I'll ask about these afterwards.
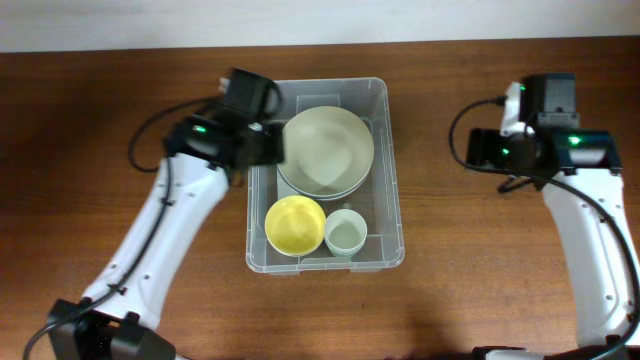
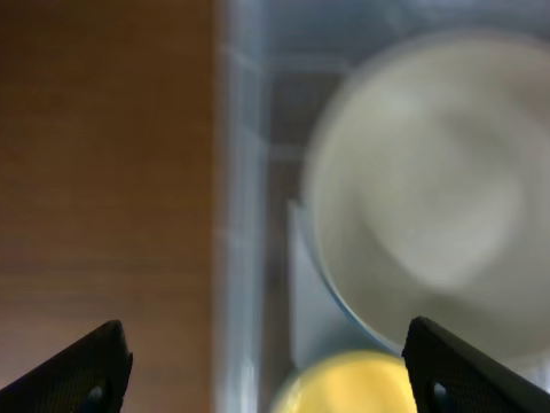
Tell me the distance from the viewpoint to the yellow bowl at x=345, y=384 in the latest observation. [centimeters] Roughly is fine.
about 26cm
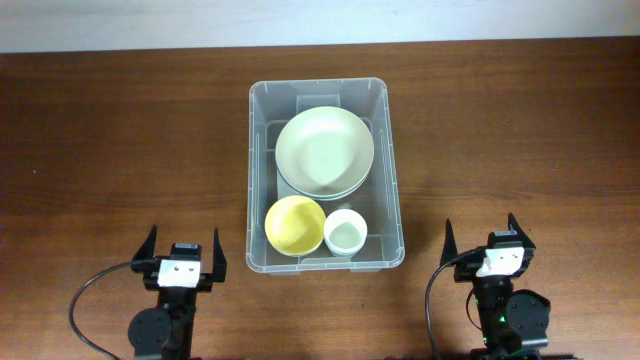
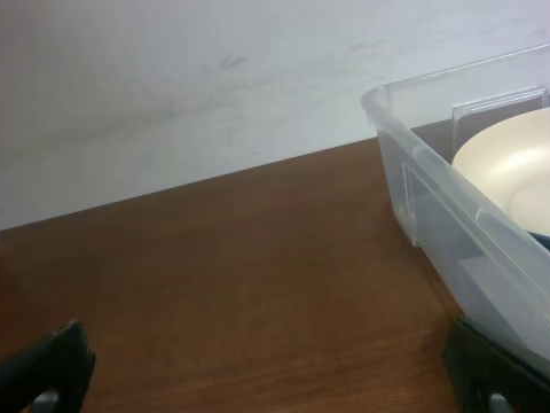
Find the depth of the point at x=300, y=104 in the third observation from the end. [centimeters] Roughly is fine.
about 30cm
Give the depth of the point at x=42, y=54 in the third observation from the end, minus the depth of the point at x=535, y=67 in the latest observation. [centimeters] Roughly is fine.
-7cm
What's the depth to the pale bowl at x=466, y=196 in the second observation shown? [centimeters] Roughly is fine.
about 27cm
